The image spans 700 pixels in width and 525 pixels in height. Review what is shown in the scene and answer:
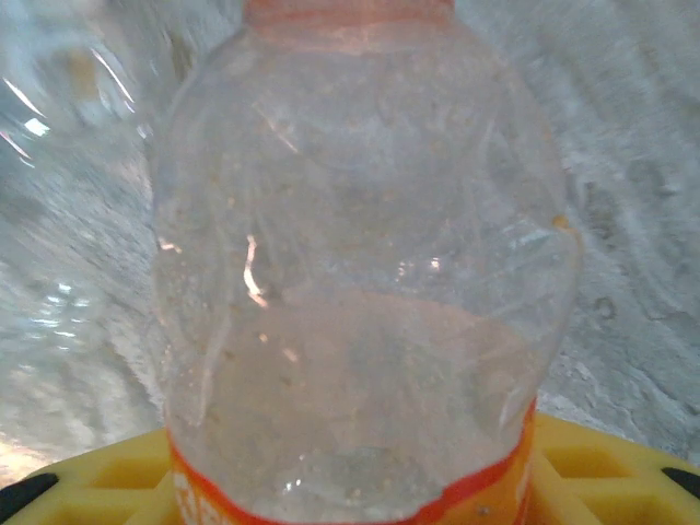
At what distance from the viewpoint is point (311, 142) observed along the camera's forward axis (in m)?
0.18

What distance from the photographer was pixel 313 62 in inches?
7.28

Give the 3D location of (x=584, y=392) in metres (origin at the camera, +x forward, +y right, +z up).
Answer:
(0.229, 0.126, -0.070)

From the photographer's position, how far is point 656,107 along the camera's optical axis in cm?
24.1

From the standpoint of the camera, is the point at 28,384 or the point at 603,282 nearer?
the point at 28,384

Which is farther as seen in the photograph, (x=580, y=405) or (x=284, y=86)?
(x=580, y=405)

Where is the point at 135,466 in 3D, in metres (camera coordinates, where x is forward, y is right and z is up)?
(0.067, -0.034, -0.032)

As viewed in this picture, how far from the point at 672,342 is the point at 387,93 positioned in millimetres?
214

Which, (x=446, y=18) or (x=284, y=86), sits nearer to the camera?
(x=284, y=86)

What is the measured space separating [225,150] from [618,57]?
22.0 cm

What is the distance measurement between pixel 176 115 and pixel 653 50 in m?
0.26

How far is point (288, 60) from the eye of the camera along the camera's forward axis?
18.3 centimetres

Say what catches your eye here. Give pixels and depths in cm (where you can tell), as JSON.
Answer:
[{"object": "marbled table", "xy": [634, 219], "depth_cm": 23.7}, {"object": "orange label", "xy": [502, 496]}]

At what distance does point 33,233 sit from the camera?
0.17m

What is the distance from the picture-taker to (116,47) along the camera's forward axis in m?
0.18

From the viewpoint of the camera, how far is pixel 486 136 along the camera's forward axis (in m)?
0.20

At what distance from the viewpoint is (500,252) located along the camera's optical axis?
0.662 feet

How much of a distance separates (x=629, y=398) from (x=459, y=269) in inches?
5.27
